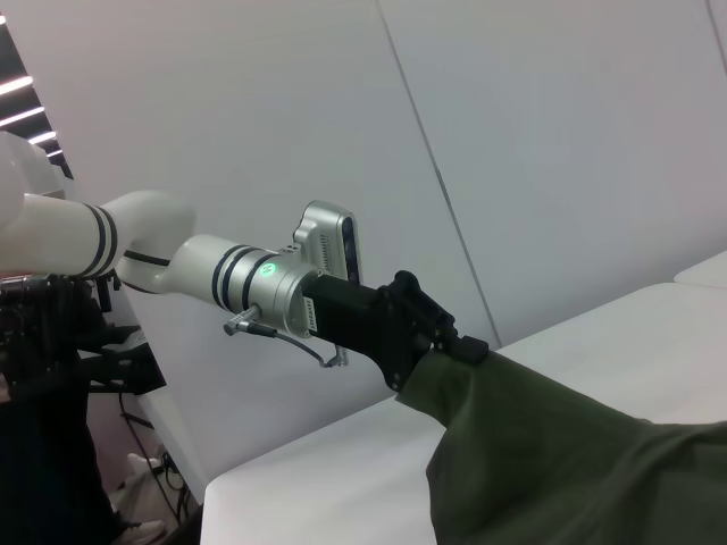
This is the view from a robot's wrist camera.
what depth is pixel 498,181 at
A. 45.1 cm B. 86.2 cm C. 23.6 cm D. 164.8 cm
B
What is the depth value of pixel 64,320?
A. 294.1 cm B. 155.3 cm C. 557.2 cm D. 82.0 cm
B
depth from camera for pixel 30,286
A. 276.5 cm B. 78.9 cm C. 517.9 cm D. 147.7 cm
D
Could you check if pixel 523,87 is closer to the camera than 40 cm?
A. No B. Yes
A
